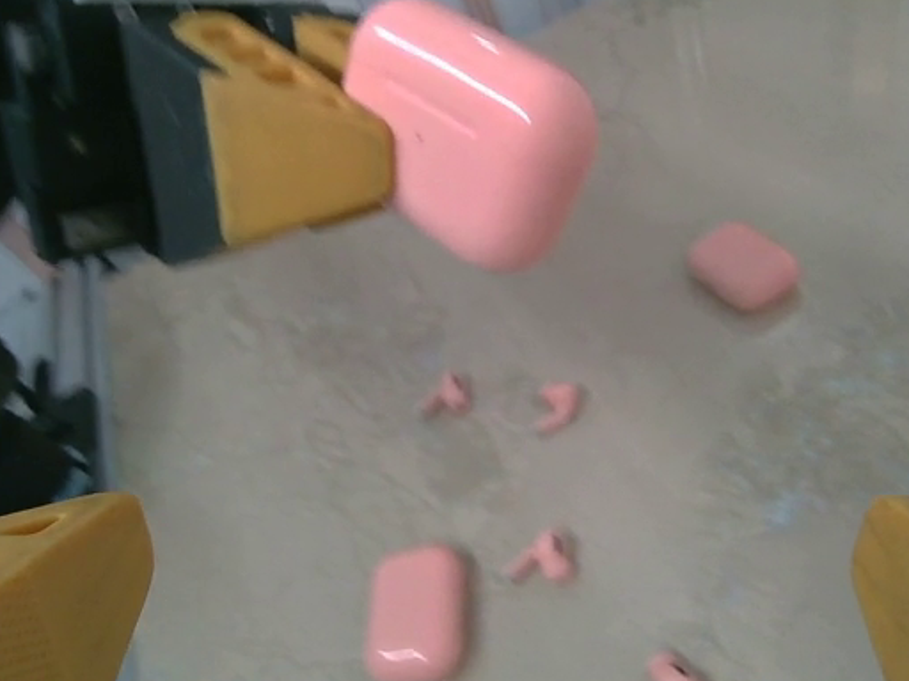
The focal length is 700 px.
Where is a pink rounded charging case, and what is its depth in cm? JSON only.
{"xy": [467, 130], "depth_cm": 13.2}
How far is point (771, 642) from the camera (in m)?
0.274
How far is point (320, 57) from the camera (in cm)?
17.9
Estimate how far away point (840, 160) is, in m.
0.456
